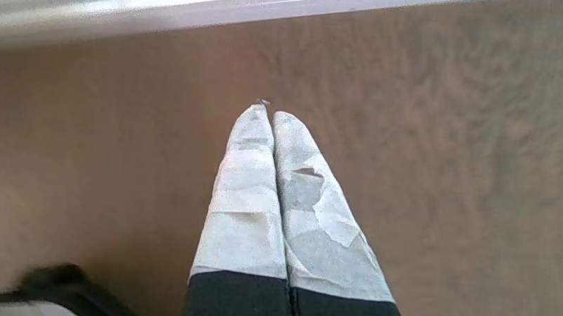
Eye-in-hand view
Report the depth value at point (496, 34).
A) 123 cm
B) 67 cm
B) 67 cm
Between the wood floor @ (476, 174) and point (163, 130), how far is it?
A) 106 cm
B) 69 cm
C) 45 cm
C) 45 cm
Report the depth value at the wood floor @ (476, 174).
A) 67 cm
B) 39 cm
A) 67 cm
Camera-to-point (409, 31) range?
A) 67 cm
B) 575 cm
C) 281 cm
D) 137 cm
A) 67 cm
